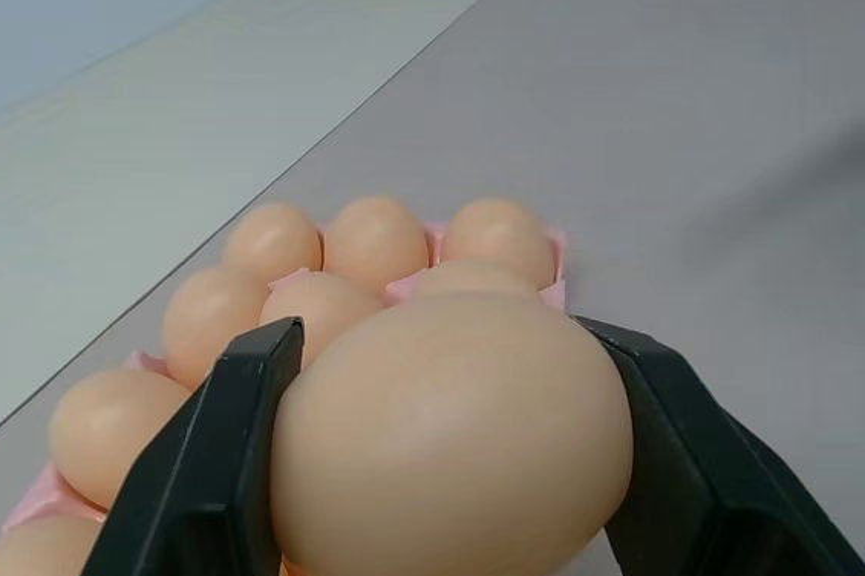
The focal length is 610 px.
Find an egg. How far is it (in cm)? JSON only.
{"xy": [455, 441], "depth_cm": 6.6}
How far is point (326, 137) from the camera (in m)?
0.389
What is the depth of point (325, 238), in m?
0.224
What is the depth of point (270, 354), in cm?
8.1
